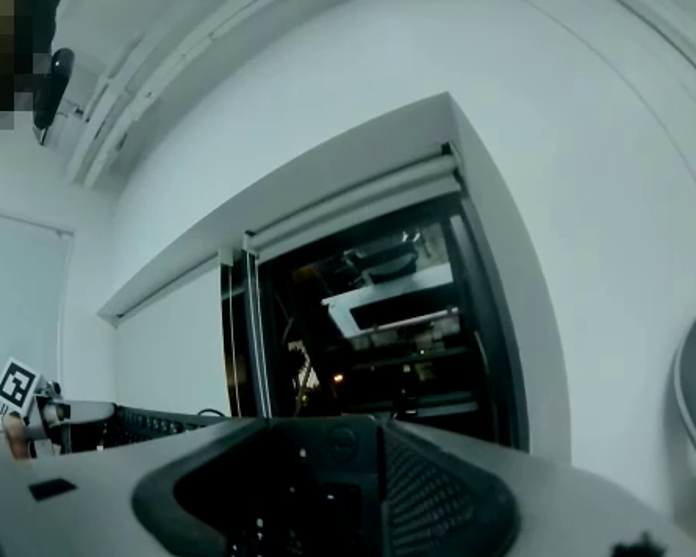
**Checking: how far is the point at [421, 141] from the point at [215, 304]?
A. 33.9 inches
B. 71.2 inches
C. 49.2 inches
D. 103.2 inches**
A

**From the camera, how far is the point at [493, 221]?
A. 9.1 inches
B. 19.6 inches**
B

**From the point at [512, 150], how far is the point at [261, 327]?
A. 32.0 inches
B. 17.5 inches**
A

**the depth at the point at [427, 171]?
A. 5.8 inches
B. 2.8 inches
C. 24.7 inches
D. 12.0 inches**
C

**Estimate depth: the point at [421, 141].
A. 50.0 inches
B. 23.0 inches**
B

**Depth-wise, which is further back, the point at [261, 327] or the point at [136, 230]?
A. the point at [261, 327]
B. the point at [136, 230]**
B

**what depth is the point at [512, 150] at
A. 21.6 inches
B. 14.9 inches**
B

**Please report the distance between the lens and the point at [215, 304].
A. 14.8 inches
B. 31.5 inches
C. 21.6 inches
D. 10.1 inches**
B

